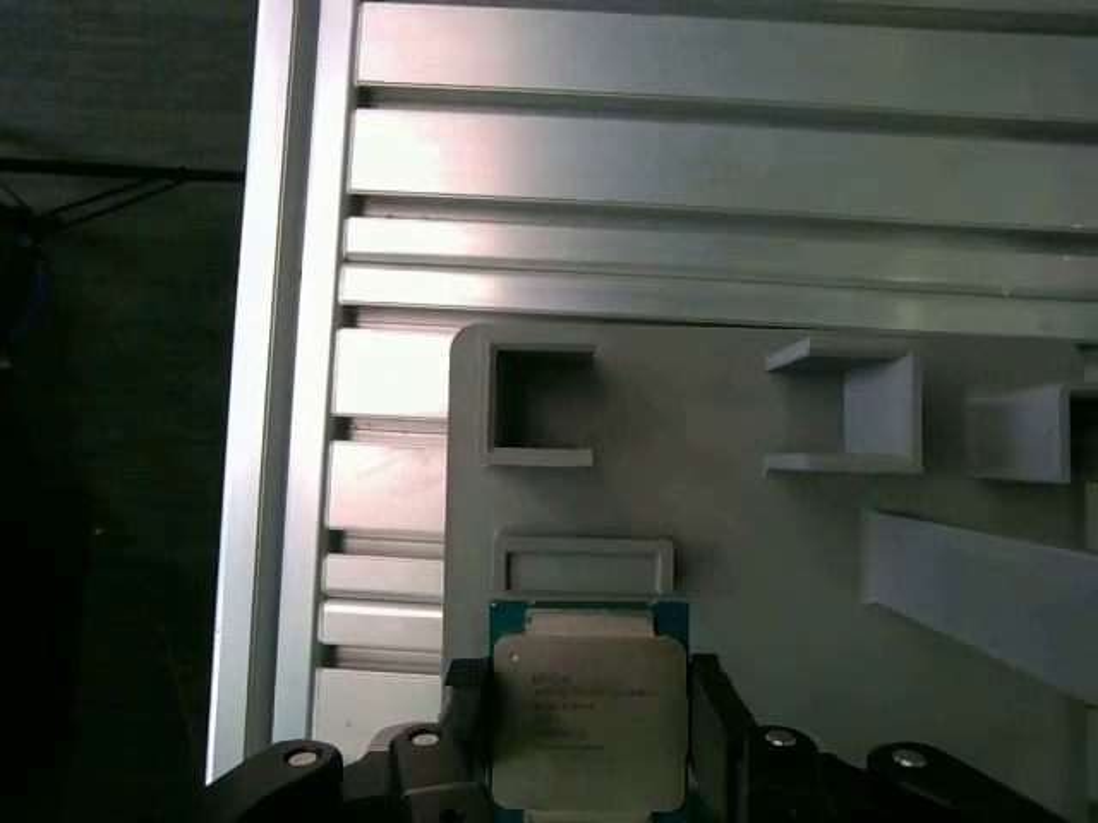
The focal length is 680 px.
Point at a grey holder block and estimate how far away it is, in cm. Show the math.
Pixel: (1031, 436)
Opposite edges: (1031, 388), (1031, 480)
Apparent size = 480 - 388 = 92 px
Real size ≈ 2.8 cm
Depth = focal length · real size / apparent size = 680 · 2.8 / 92 = 20.7 cm
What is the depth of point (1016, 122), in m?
0.242
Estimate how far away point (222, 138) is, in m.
1.125
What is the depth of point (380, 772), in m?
0.107
